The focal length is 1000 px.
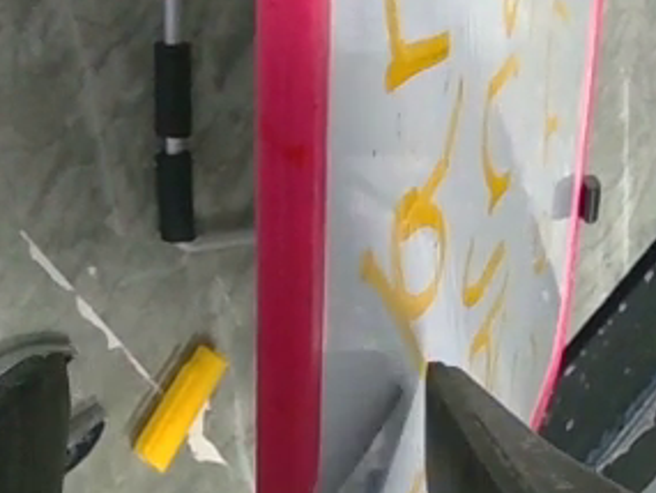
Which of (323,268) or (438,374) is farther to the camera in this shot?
(438,374)

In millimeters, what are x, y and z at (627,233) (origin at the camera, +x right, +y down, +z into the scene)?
(134, -5, 451)

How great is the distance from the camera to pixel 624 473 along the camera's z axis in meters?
0.499

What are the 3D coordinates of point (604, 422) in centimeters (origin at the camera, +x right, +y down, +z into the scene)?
(13.2, 8.5, 48.0)

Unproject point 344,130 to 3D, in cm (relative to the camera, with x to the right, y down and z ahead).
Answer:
(0.2, -1.3, 10.9)

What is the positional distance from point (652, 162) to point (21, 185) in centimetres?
29.1

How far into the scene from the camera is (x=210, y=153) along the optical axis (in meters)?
0.302

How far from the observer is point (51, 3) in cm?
25.8

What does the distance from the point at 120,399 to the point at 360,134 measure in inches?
8.34

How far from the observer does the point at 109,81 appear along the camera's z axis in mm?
274

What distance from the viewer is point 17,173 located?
0.868ft

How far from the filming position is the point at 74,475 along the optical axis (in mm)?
302

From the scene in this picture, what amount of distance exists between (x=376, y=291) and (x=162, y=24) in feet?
0.570

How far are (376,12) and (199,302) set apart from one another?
211 mm

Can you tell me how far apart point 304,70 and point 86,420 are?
22.3 cm

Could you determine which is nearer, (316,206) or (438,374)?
(316,206)

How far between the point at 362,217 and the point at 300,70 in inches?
1.02

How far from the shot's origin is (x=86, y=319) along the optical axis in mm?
290

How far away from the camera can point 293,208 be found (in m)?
0.104

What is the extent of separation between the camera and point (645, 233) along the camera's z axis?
0.460 m
